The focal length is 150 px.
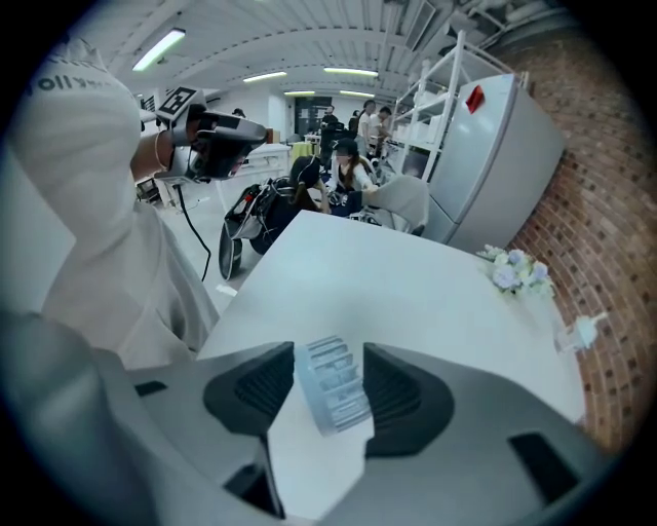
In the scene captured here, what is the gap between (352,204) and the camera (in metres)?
1.01

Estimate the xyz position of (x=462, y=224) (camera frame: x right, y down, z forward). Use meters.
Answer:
(0.754, -0.230, 0.708)

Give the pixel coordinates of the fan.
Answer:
(332, 388)

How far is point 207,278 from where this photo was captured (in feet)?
3.78

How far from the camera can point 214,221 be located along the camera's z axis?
5.548 feet

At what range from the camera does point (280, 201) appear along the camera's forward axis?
87.6cm

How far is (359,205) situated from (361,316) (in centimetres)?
95.4

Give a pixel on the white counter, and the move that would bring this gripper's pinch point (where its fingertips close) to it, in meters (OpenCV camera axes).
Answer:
[411, 276], offset (0.188, -0.027, 0.214)

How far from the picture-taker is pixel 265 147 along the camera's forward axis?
1298 mm

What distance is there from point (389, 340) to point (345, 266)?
0.17m

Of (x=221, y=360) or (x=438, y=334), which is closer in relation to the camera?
(x=221, y=360)

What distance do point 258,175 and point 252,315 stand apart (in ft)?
5.82

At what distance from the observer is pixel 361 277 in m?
0.31

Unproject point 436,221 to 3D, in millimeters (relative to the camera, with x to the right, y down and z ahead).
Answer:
(710, -289, 890)

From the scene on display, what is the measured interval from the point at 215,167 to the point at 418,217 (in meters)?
0.99

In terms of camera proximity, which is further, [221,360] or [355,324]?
[355,324]

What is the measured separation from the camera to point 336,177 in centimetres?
161.2

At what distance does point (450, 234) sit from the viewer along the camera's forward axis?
0.77 meters

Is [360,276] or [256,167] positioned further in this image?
[256,167]
